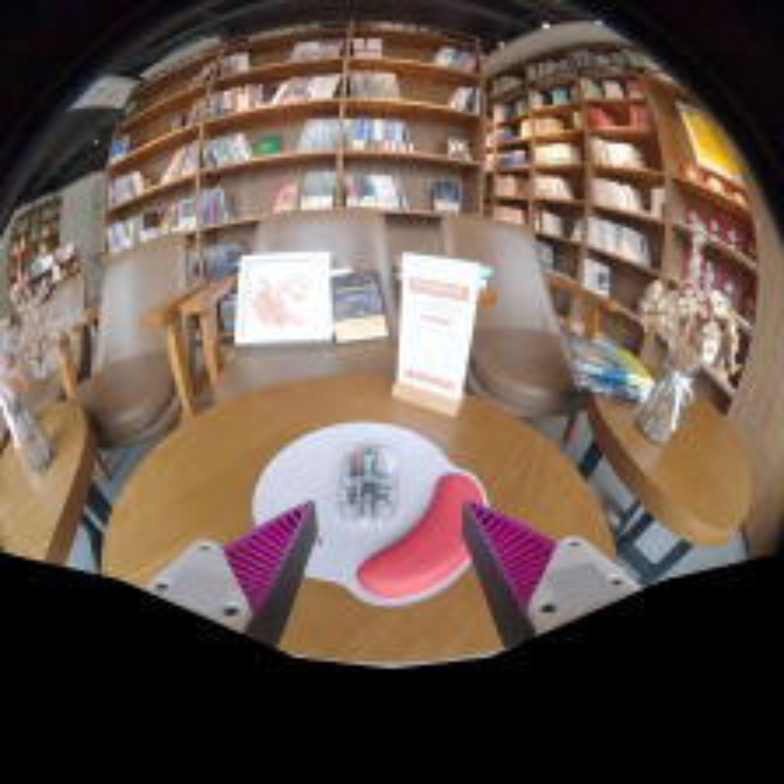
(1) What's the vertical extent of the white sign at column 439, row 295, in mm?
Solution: Roughly 208 mm.
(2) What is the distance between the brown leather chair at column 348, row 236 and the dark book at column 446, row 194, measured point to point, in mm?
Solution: Roughly 1207 mm.
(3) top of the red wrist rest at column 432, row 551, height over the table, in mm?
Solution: Roughly 20 mm.
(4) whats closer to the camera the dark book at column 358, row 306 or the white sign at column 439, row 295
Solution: The white sign.
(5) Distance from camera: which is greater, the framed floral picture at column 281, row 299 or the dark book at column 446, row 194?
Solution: The dark book.
